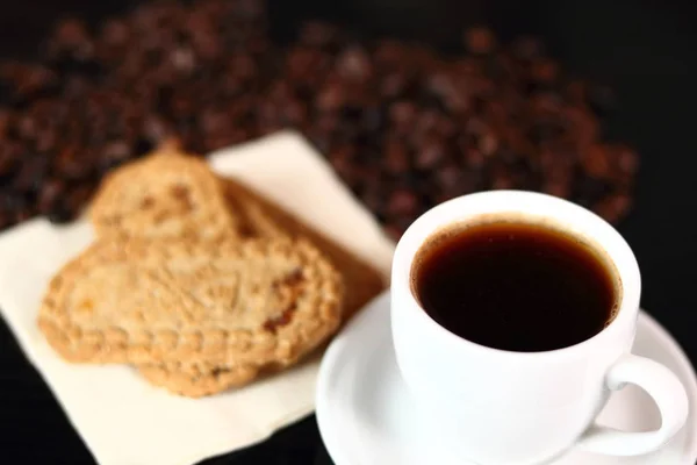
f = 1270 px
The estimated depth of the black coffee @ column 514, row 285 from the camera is 35.1 centimeters.
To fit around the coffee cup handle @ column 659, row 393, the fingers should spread 2.6 centimeters.
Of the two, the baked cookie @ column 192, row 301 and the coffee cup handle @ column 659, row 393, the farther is the baked cookie.
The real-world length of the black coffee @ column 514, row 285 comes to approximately 5.7 centimeters.
